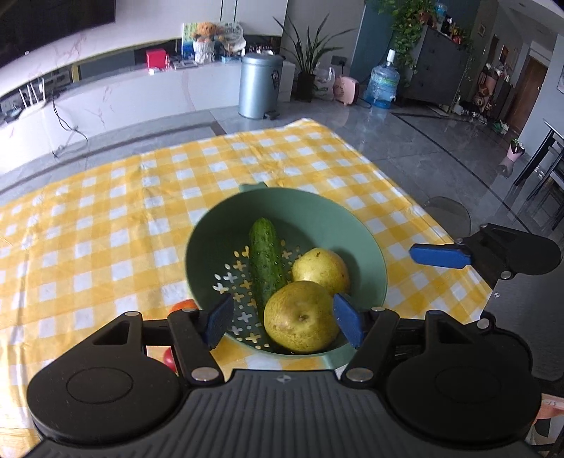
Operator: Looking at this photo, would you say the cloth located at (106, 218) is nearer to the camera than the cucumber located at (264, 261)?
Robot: no
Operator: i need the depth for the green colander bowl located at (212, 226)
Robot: 27.0 centimetres
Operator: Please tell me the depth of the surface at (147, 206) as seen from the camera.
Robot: 36.3 centimetres
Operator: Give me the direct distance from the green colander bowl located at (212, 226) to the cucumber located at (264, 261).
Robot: 6.7 centimetres
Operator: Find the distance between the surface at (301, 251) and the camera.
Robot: 33.9 centimetres
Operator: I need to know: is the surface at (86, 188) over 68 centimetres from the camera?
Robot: no
